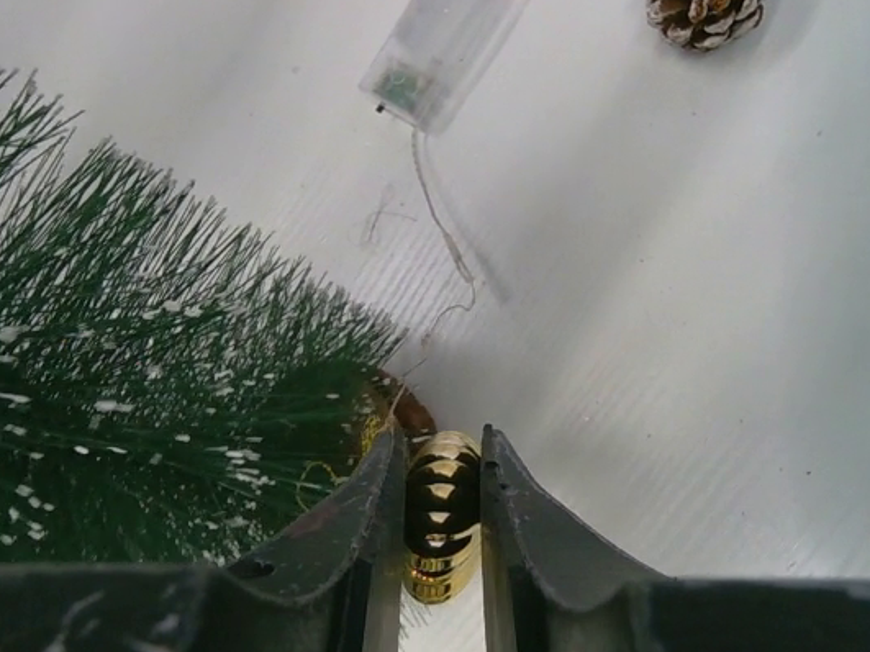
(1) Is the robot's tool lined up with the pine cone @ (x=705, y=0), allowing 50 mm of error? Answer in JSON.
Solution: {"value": false}
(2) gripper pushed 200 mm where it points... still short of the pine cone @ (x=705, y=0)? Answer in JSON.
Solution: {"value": false}
